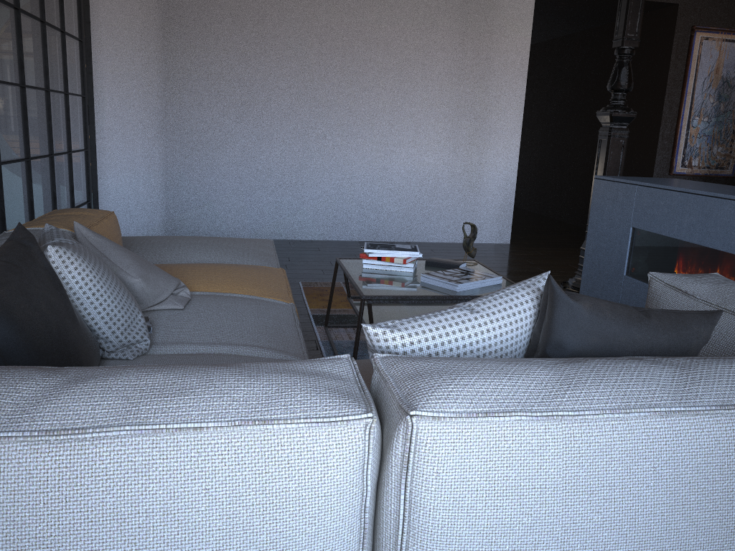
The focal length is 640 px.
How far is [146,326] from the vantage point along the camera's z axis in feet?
6.09

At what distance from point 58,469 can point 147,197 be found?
17.2ft

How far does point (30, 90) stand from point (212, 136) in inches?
93.1

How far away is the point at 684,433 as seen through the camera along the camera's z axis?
105 centimetres

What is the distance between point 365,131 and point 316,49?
33.4 inches

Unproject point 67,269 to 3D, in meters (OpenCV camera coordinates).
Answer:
(-0.78, -0.03, 1.66)

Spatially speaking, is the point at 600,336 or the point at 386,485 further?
the point at 600,336

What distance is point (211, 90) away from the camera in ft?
18.5

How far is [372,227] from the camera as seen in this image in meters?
6.21

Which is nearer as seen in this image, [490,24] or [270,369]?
[270,369]

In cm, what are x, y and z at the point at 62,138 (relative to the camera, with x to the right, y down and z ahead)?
(-193, -89, 402)

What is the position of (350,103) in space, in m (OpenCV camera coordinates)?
(-0.16, -1.63, 5.89)

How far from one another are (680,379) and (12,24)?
3.40 m

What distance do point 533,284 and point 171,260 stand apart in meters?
2.26

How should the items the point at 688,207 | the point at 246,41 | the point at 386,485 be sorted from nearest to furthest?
the point at 386,485, the point at 688,207, the point at 246,41

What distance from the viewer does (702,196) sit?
322 centimetres

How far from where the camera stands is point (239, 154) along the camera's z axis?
5821mm

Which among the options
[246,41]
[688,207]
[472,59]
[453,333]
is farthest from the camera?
[472,59]

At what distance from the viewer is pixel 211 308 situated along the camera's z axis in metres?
2.22

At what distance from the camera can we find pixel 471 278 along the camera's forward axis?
2828 millimetres

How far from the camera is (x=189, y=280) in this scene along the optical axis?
2.62 m

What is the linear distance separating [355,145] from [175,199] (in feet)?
5.69

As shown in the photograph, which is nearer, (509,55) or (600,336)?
(600,336)
